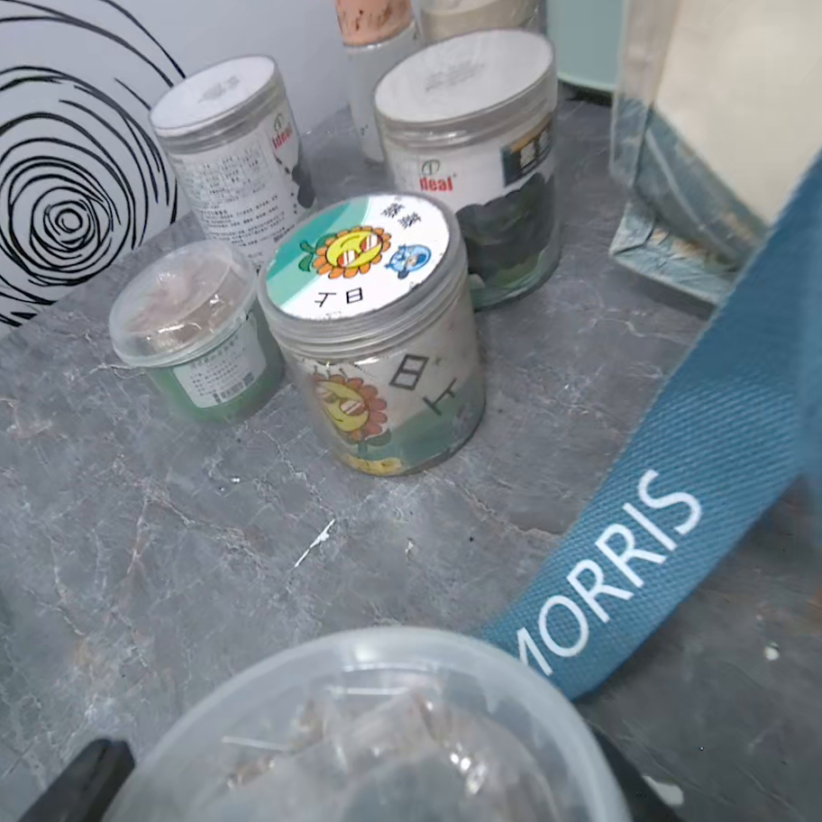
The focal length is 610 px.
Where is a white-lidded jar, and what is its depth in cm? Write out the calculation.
Position in the image: (220, 120)
Edge pixels: (182, 190), (298, 136)
Size in pixels = sqrt((298 - 182)^2 + (190 - 136)^2) = 128 px
Real size ≈ 7.8 cm
Distance from the camera = focal length * real size / size in pixels = 610 * 7.8 / 128 = 37.2 cm
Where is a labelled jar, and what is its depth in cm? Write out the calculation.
Position in the image: (364, 281)
Edge pixels: (287, 367), (471, 305)
Size in pixels = sqrt((471 - 287)^2 + (367 - 305)^2) = 194 px
Real size ≈ 7.8 cm
Distance from the camera = focal length * real size / size in pixels = 610 * 7.8 / 194 = 24.5 cm
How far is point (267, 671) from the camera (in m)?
0.10
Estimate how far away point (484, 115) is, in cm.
25.7
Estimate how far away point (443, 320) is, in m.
0.23
